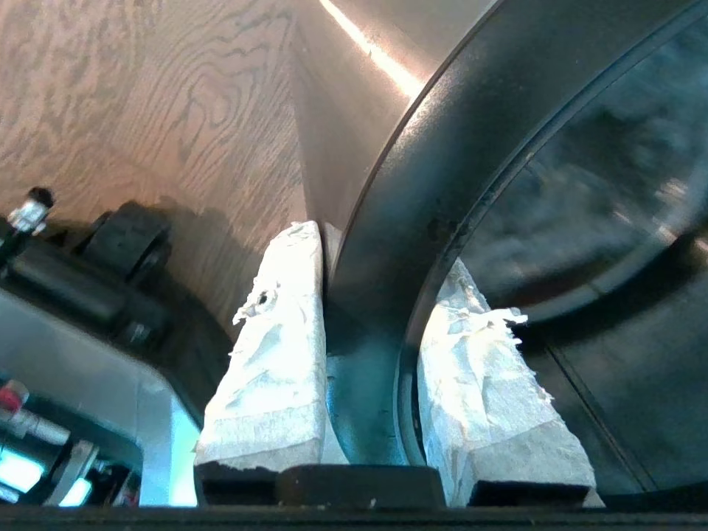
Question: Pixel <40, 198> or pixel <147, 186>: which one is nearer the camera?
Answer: Pixel <40, 198>, I think.

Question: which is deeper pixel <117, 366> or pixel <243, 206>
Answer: Pixel <243, 206> sits farther back.

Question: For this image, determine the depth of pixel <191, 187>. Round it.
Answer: The camera is 0.57 m from pixel <191, 187>.

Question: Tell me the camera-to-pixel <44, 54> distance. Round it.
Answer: I'd estimate 0.51 m.

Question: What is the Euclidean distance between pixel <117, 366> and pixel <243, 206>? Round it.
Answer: Roughly 0.25 m.

